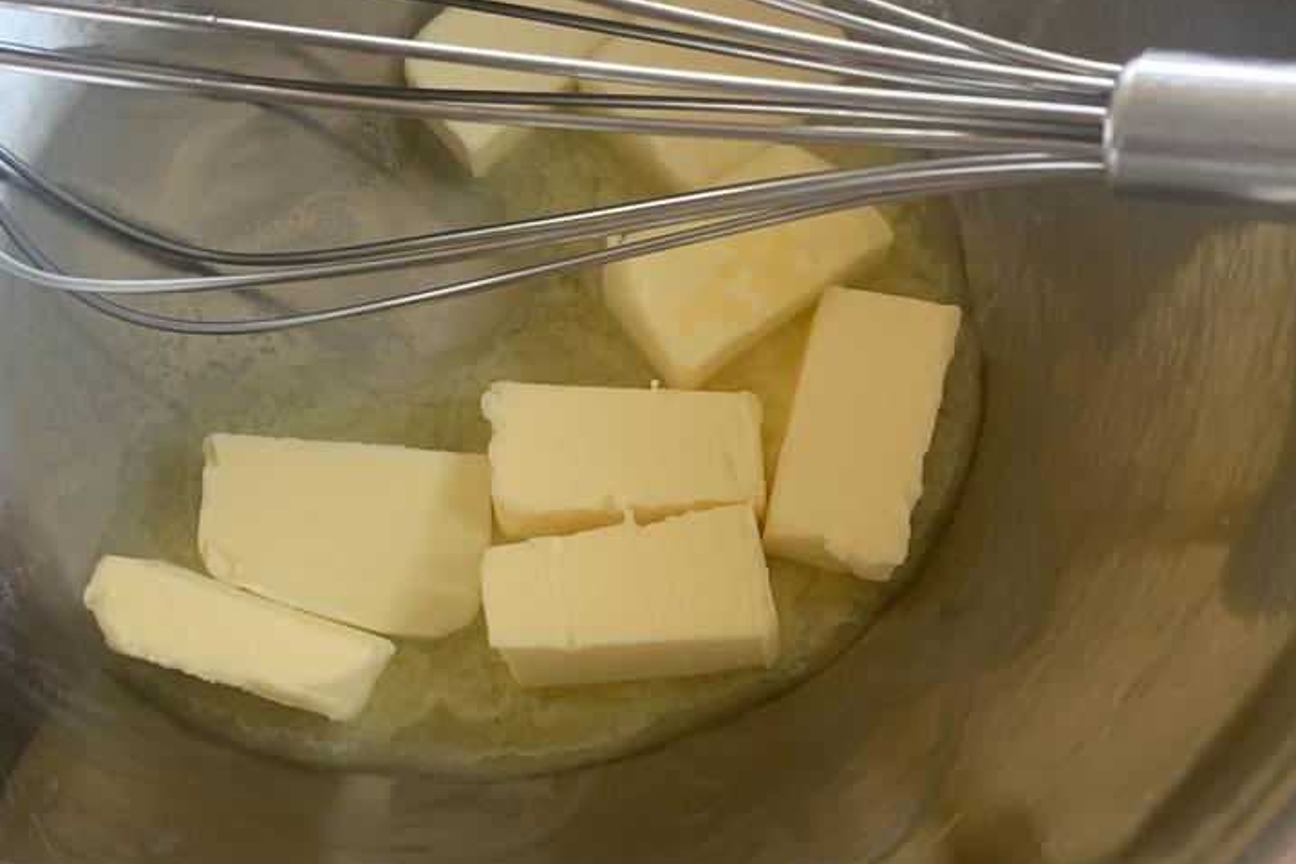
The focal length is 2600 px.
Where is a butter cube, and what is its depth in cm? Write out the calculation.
Pixel: (235, 635)
Endpoints: (87, 588), (373, 682)
Size in the image = √((373 - 87)² + (682 - 588)²) = 301 px
Actual size ≈ 3.7 cm
Depth = focal length · actual size / size in the image = 2600 · 3.7 / 301 = 32.0 cm
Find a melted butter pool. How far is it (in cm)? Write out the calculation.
Pixel: (445, 414)
Endpoints: (158, 702), (966, 304)
Size in the image = √((966 - 158)² + (702 - 304)²) = 901 px
Actual size ≈ 11.5 cm
Depth = focal length · actual size / size in the image = 2600 · 11.5 / 901 = 33.2 cm
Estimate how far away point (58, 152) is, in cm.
35.7
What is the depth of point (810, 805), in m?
0.299
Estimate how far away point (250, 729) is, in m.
0.327
